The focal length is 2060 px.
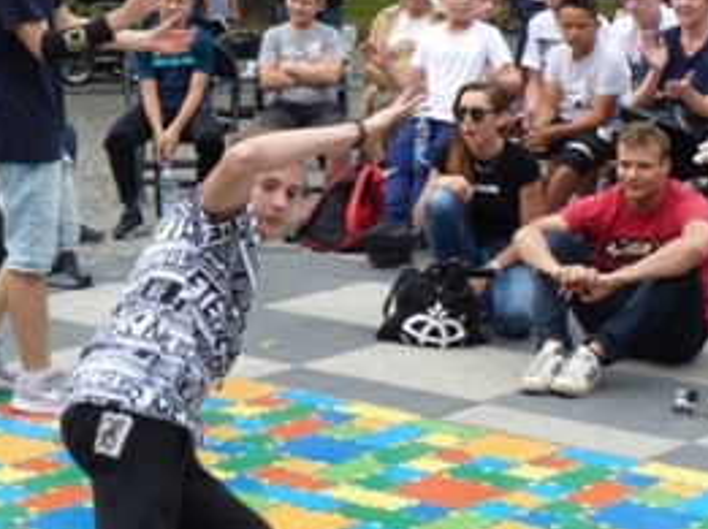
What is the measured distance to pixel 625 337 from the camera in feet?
27.1

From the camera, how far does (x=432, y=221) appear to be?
9441mm

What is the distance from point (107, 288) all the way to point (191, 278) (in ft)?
15.4

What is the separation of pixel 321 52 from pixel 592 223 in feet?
10.2

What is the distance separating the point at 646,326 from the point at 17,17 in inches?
112

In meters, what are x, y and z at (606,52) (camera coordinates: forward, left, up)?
(10.15, -1.23, 1.03)

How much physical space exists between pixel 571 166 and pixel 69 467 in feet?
12.1

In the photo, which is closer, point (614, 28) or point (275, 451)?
point (275, 451)

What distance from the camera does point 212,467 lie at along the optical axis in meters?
6.98

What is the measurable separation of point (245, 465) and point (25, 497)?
2.65ft

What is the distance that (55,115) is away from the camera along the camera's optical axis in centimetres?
751

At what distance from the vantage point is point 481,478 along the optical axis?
22.8ft

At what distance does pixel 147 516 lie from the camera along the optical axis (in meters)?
4.89

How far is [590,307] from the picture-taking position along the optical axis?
27.6ft

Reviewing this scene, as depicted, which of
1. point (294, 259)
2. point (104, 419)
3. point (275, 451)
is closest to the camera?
point (104, 419)

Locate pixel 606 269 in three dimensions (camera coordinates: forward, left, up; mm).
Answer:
(8456, -1018, -20)

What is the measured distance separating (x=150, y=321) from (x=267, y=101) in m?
6.31

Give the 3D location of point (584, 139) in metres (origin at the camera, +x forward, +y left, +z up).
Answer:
(10.03, -1.11, 0.60)

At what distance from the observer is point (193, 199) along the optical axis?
5.22 meters

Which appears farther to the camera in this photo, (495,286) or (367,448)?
(495,286)

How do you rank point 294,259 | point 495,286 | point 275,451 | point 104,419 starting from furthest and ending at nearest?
point 294,259, point 495,286, point 275,451, point 104,419

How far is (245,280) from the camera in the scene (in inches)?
206

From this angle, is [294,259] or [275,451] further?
[294,259]
